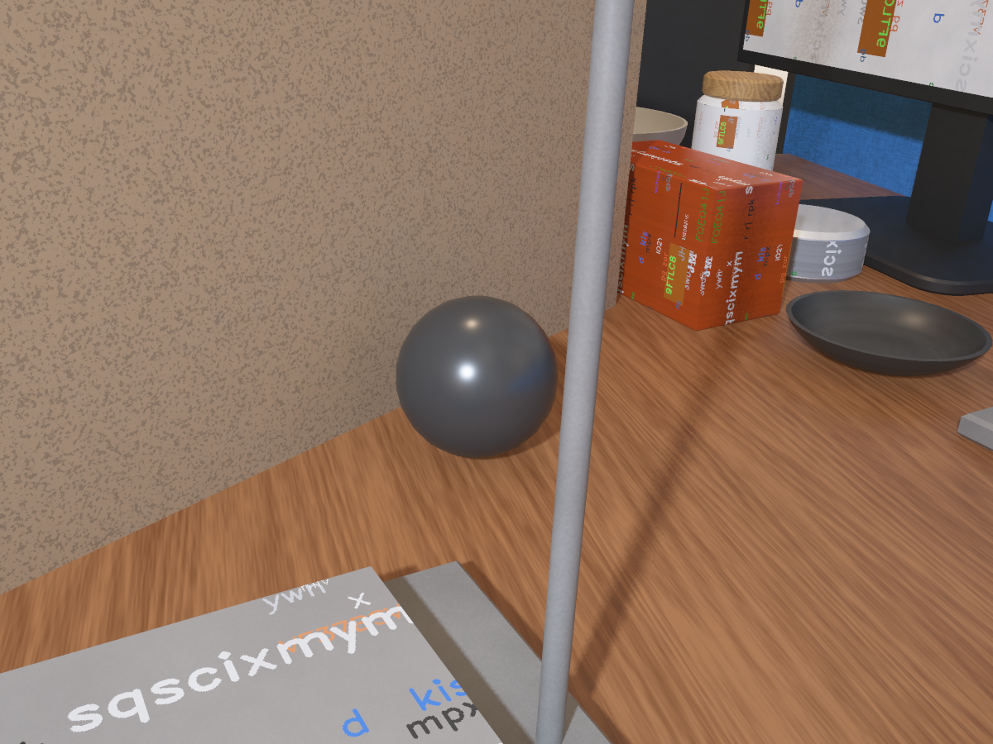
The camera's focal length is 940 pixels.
By my estimate, the bowl at [887, 332] is 54 cm from the camera.
The camera is separated from the box at [705, 236] by 52 cm.
In camera coordinates, the ball at [477, 376] has a depth of 35 cm.
As for point [352, 524] and point [530, 298], the farther away is point [530, 298].
Comparing how far point [40, 550] and point [499, 656] are from the camera, the farther is point [40, 550].
Point [496, 599] and point [377, 121] differ in depth, and the closer of them is point [496, 599].
Point [112, 460] appears at a camera distance of 32 cm.
